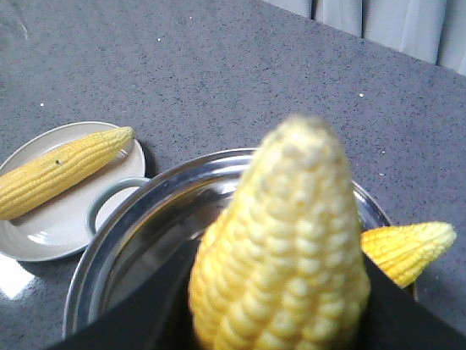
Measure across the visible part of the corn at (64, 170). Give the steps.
Real size ≈ 4.8 cm
Endpoints: (53, 149), (72, 186)
Size in the image = √((72 − 53)² + (186 − 149)²) = 42 px
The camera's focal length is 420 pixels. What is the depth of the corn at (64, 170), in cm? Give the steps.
Depth = focal length × real size / size in the image = 420 × 4.8 / 42 = 48.0 cm
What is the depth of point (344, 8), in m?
0.610
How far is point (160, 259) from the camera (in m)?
0.355
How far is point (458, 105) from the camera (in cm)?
53.9
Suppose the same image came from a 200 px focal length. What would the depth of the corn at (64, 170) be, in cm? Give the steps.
Depth = focal length × real size / size in the image = 200 × 4.8 / 42 = 22.9 cm
